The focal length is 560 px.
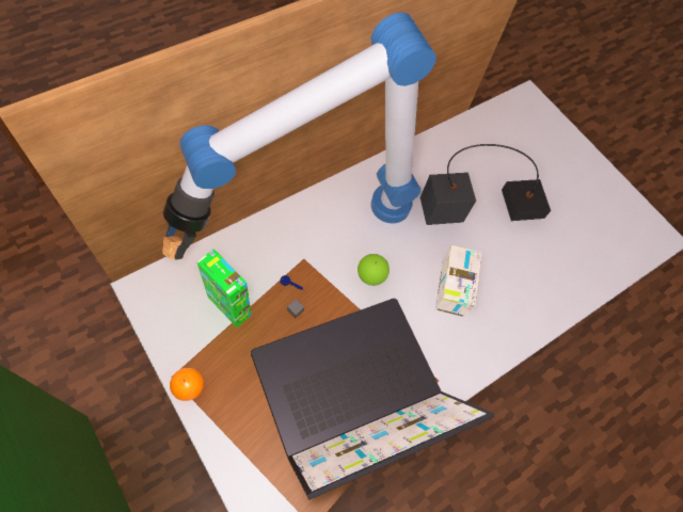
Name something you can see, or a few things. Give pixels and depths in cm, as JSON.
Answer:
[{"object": "box", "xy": [459, 281], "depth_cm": 119.5}, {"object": "laptop", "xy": [355, 397], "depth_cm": 112.4}]

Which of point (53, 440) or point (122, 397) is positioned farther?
point (122, 397)

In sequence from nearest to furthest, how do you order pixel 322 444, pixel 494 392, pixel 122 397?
pixel 322 444
pixel 122 397
pixel 494 392

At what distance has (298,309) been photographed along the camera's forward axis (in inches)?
46.44

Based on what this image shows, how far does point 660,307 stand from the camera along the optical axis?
2.17 m

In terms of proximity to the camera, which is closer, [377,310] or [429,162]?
[377,310]

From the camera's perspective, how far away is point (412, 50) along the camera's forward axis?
0.82 m

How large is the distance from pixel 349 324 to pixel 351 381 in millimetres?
122

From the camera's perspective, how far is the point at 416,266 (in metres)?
1.28

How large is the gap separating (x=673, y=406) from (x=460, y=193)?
1.36 meters

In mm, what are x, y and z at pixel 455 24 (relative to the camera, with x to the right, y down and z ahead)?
(292, -597, 1429)

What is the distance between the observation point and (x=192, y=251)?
1.25 metres

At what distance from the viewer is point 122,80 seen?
3.211 feet

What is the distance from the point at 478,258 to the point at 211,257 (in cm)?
57.5

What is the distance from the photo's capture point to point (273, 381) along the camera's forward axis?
1.12 m

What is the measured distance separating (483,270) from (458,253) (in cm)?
11.0

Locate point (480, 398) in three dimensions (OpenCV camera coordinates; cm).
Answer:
(48.5, 49.7, 193.6)

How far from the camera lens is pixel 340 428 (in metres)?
1.09
